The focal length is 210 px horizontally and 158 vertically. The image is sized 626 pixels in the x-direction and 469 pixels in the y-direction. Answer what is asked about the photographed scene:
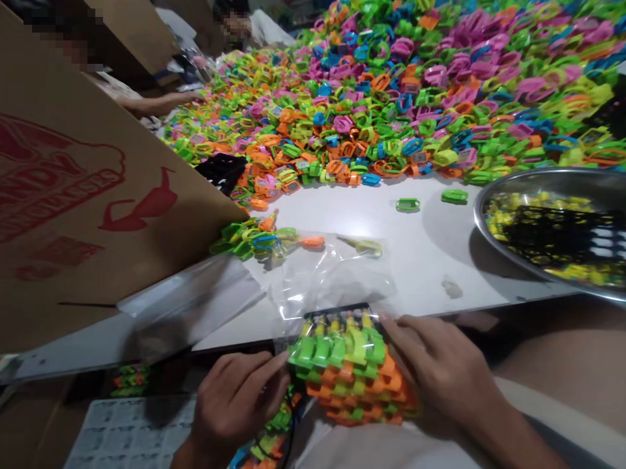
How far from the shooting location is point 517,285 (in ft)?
1.164

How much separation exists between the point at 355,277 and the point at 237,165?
0.514 meters

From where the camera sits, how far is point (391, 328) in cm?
25.4

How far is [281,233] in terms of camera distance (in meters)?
0.544

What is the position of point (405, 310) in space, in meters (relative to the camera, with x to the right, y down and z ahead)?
(0.176, 0.190, 0.371)

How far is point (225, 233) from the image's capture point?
0.560m

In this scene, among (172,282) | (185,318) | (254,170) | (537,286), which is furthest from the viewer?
(254,170)

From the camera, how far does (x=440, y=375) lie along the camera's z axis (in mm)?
192

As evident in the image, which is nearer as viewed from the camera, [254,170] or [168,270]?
[168,270]

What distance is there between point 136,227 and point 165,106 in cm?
132.4

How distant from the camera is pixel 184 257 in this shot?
552 mm

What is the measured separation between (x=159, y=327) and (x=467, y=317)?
853 mm

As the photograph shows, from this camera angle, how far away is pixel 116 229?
422 mm

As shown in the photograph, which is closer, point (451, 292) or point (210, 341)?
point (451, 292)

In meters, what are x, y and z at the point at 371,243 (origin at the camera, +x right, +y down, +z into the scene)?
(0.133, 0.025, 0.449)

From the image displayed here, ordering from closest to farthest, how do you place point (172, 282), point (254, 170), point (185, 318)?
1. point (185, 318)
2. point (172, 282)
3. point (254, 170)

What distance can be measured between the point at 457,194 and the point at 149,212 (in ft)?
2.290

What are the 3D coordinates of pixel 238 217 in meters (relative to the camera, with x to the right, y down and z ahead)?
(-0.197, -0.059, 0.567)

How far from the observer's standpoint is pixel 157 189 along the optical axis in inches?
15.99

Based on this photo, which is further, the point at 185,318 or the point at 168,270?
the point at 168,270

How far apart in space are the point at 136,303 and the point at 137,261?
148 mm

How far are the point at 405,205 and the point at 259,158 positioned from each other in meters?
0.482

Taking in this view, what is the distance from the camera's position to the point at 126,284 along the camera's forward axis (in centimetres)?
52.4
